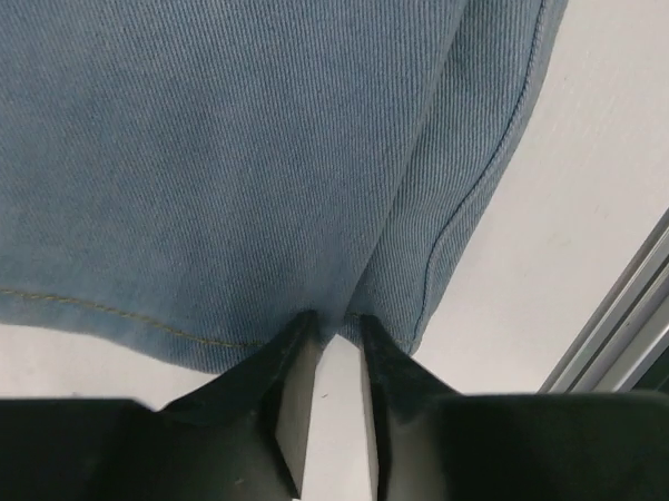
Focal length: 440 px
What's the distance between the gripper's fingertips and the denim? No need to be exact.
6 centimetres
